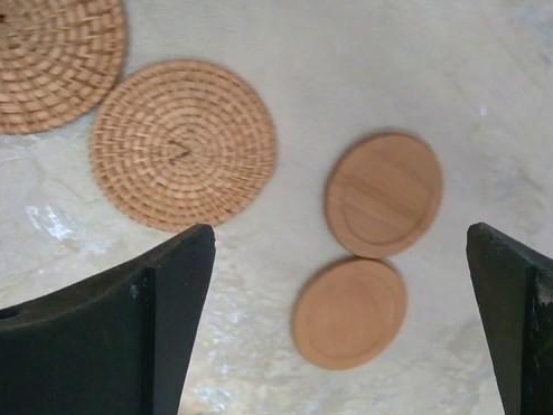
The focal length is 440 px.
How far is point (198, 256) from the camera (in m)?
0.133
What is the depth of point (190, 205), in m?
0.255
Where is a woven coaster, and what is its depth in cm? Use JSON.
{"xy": [183, 142], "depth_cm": 24.4}
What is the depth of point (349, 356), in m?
0.329
